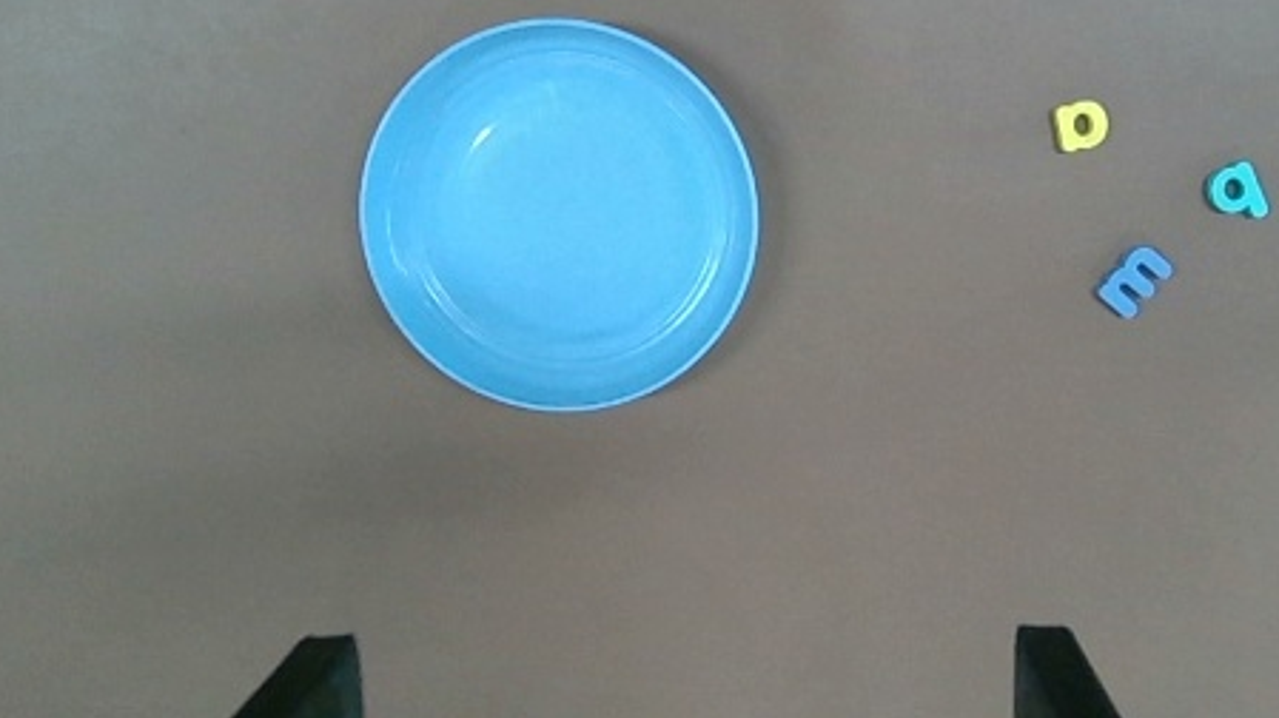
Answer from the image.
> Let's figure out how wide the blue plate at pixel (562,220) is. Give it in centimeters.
My estimate is 19.6 cm.
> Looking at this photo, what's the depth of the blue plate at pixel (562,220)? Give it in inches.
The blue plate at pixel (562,220) sits about 22.4 in away.
